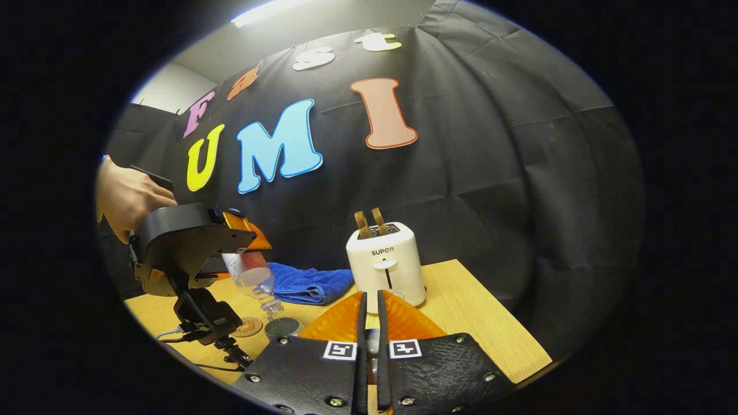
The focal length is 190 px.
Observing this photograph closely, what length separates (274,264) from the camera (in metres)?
0.560

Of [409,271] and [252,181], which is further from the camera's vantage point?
[252,181]

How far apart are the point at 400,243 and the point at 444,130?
0.427 m

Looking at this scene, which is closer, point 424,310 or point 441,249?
point 424,310

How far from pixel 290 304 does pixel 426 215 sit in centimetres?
45.7

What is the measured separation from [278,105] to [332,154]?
1.178 ft

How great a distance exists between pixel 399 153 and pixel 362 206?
0.206 m

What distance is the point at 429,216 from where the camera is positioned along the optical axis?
50.6 cm

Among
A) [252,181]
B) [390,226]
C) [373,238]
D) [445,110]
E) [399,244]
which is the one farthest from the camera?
[252,181]

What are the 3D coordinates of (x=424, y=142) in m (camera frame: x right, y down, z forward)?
(0.162, -0.236, 0.498)

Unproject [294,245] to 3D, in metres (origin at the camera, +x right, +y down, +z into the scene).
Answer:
(-0.245, 0.122, 0.555)

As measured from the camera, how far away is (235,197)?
0.552 metres

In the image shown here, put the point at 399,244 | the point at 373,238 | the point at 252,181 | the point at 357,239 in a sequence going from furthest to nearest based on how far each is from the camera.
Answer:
the point at 252,181, the point at 357,239, the point at 373,238, the point at 399,244

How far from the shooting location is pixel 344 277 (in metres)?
0.462

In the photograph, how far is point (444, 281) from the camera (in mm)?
373

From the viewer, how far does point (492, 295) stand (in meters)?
0.256

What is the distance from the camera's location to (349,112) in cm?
50.3

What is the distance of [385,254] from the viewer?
0.280 metres

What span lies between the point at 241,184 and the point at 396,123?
1.919 feet

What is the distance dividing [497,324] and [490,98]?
0.675 metres

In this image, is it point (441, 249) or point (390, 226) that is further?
point (441, 249)

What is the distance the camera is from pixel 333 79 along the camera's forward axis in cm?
50.6

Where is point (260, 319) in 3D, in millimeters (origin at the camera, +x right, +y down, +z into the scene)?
(-249, 277, 298)
